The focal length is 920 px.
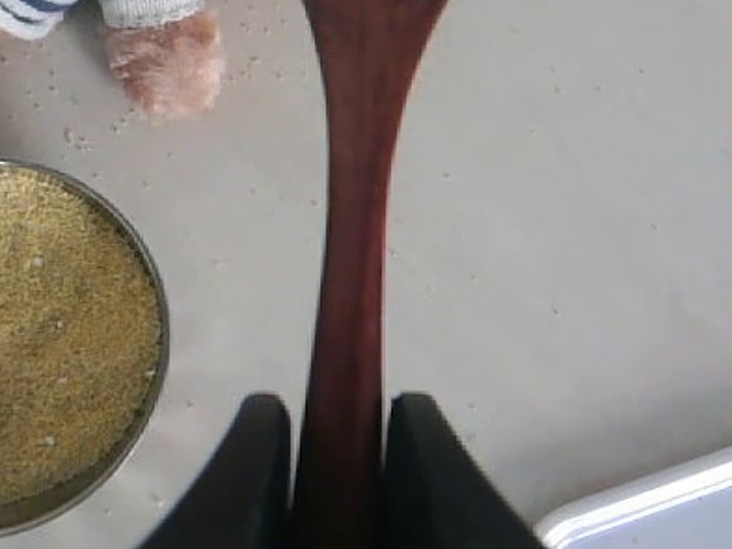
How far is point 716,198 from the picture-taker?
1.432 ft

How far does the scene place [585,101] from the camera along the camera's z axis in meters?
0.433

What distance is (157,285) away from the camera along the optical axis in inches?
13.41

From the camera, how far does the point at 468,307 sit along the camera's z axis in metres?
0.419

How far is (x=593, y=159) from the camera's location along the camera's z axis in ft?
1.414

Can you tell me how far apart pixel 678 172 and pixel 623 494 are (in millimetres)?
150

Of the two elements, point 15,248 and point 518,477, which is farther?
point 518,477

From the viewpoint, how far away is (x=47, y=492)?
35.1 centimetres

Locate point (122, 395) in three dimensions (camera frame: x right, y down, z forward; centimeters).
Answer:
(-9.4, 4.7, 35.6)

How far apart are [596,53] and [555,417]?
172 millimetres

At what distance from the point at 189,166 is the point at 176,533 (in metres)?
0.338

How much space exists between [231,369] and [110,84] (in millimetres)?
139

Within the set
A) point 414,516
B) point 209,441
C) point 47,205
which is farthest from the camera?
point 209,441

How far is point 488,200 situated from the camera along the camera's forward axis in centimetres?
42.4

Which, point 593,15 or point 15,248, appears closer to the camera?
point 15,248

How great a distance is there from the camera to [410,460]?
10.1 cm

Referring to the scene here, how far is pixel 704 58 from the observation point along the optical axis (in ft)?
1.448

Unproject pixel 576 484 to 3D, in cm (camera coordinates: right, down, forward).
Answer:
(9.3, 9.3, 41.9)

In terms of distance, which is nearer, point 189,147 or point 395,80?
point 395,80

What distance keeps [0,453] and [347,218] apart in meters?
0.296

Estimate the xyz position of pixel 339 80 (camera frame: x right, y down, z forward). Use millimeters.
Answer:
(-3, -24, 111)

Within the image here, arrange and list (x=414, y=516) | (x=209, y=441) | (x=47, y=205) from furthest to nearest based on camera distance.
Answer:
(x=209, y=441) → (x=47, y=205) → (x=414, y=516)

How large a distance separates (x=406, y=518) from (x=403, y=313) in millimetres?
319
